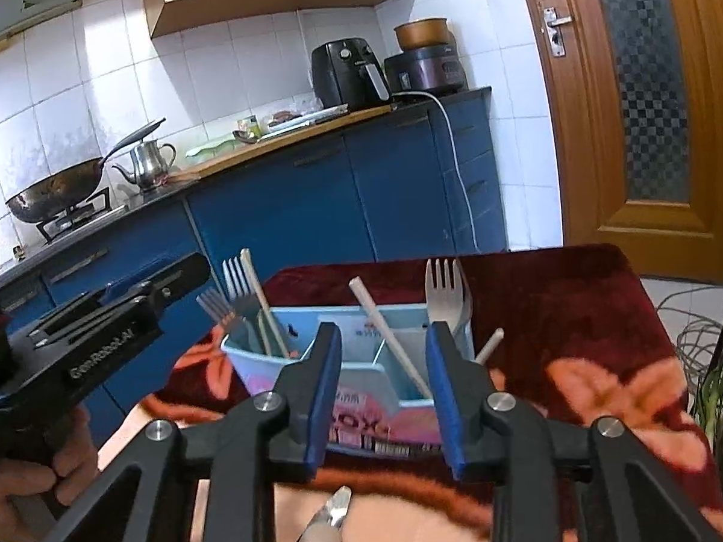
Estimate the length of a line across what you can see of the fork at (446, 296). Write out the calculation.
Physical size ≈ 2.6 cm
Edge pixels: (426, 296), (463, 296)
Size in pixels = 463 − 426 = 37 px
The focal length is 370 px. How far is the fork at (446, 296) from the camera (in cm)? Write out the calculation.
Distance from the camera = focal length × physical size / size in pixels = 370 × 2.6 / 37 = 26.0 cm
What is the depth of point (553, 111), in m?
1.199
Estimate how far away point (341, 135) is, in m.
0.990
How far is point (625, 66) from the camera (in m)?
0.938
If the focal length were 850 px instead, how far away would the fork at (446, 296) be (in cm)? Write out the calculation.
Distance from the camera = focal length × physical size / size in pixels = 850 × 2.6 / 37 = 59.7 cm
